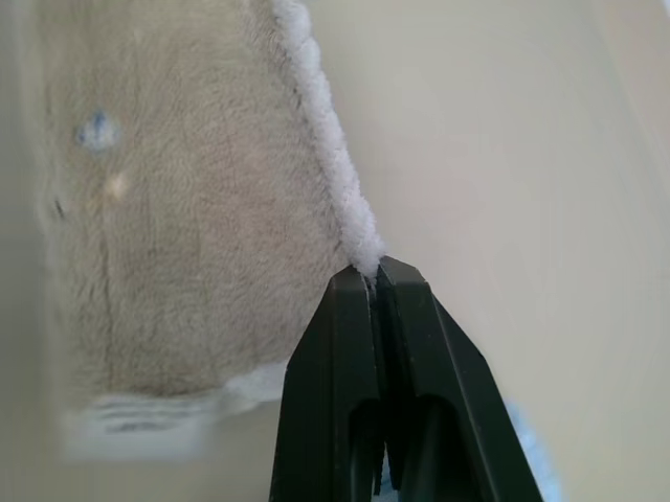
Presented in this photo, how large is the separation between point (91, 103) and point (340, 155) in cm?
7.1

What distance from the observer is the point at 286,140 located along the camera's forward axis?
4.23 inches

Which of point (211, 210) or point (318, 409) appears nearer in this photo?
point (318, 409)

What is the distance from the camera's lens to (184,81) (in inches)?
4.42

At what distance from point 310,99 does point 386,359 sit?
67 mm

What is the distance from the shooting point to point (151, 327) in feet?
0.32

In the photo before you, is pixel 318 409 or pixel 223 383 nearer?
pixel 318 409

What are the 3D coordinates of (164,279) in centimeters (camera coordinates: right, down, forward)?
(-4.0, 0.7, 10.2)

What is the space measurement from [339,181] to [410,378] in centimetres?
4.7

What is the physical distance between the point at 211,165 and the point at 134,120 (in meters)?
0.03

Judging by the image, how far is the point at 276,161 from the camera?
0.352 feet

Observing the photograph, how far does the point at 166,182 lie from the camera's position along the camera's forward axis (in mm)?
106

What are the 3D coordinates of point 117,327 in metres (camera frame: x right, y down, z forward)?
(-0.050, 0.019, 0.097)

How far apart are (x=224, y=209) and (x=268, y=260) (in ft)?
0.06

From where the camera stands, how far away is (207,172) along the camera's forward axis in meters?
0.11

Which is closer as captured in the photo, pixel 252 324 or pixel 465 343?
pixel 465 343

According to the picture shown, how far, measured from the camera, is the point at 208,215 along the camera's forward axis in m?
0.11

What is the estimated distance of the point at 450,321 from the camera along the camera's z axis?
2.79 inches

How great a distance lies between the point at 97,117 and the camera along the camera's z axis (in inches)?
4.33

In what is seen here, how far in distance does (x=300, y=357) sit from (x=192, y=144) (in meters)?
0.07

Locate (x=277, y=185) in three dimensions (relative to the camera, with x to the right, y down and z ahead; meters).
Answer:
(-0.013, -0.017, 0.107)
